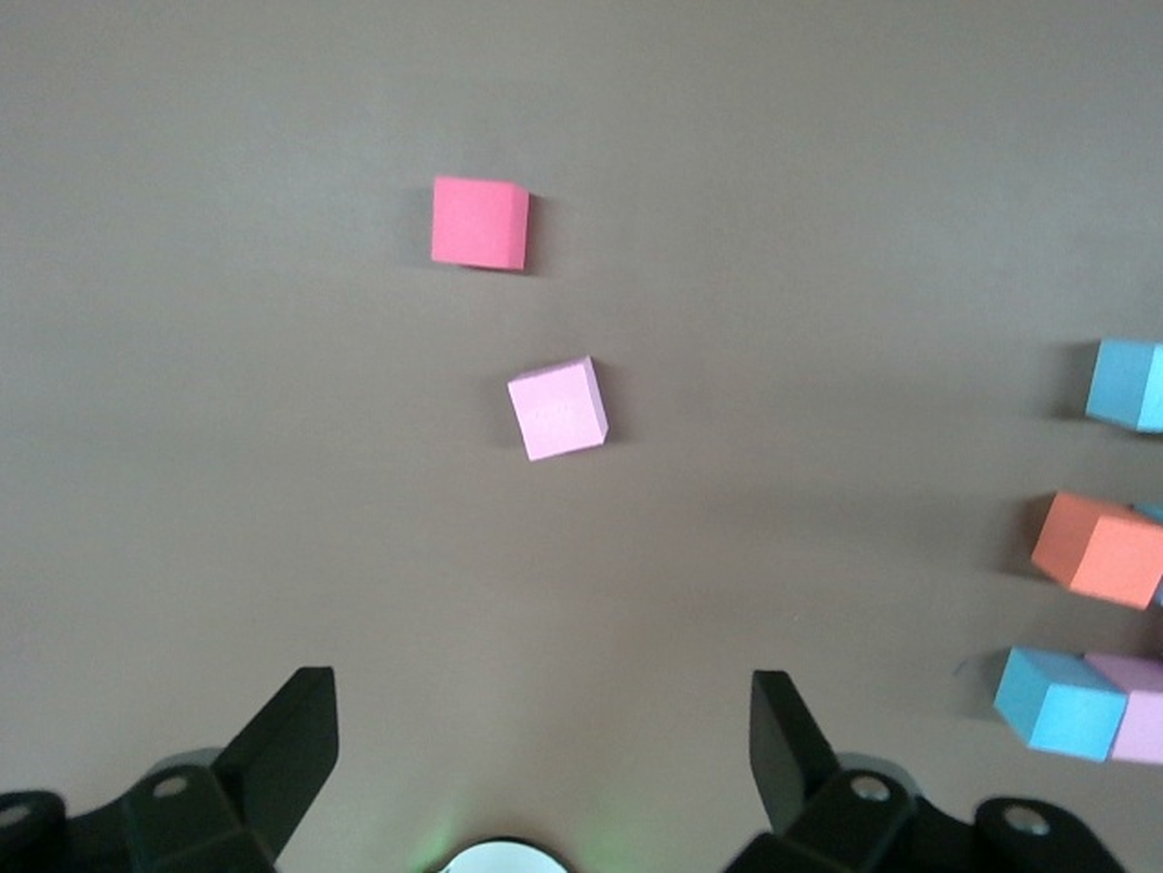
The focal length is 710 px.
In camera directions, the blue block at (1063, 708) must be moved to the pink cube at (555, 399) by 40.5 cm left, 24.5 cm up and 2.2 cm back.
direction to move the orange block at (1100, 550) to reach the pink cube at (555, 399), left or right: left
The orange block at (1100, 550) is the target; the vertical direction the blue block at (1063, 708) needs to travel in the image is up.
